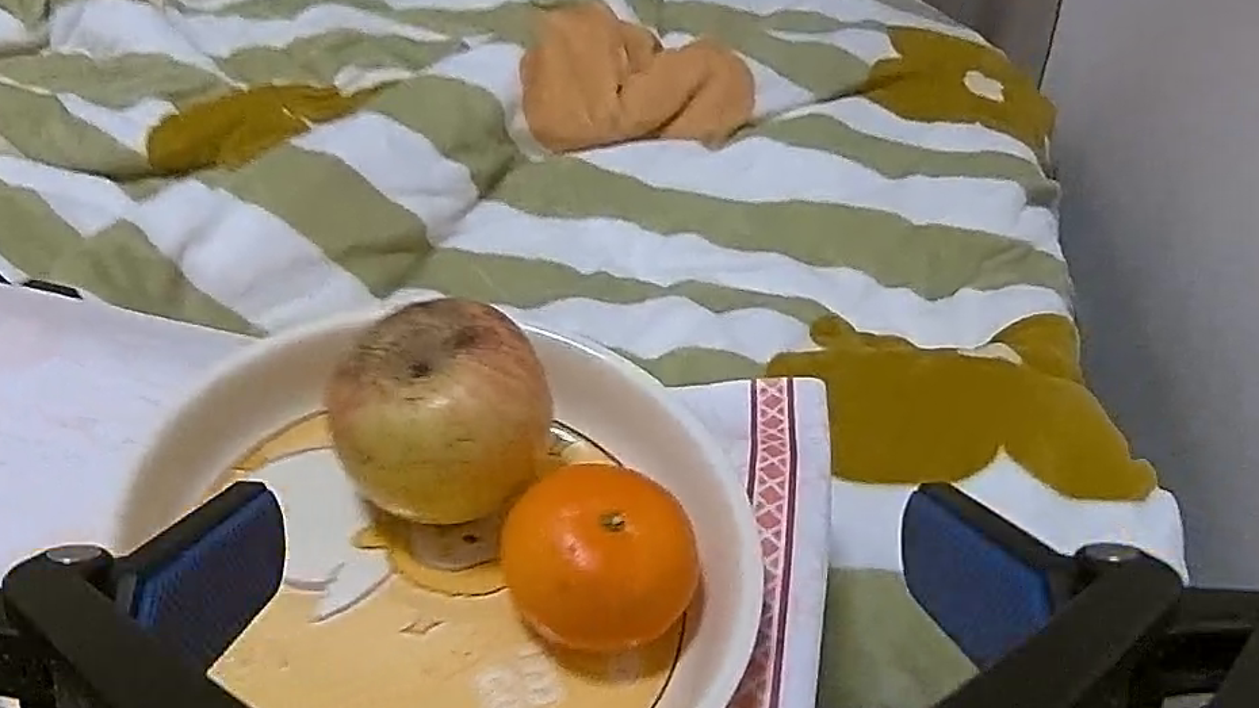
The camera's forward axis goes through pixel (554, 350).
Where would the apple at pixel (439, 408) be in the camera's coordinate system (x right, y up, z backward)? Give x, y, z in meters.
-0.041, -0.044, -0.286
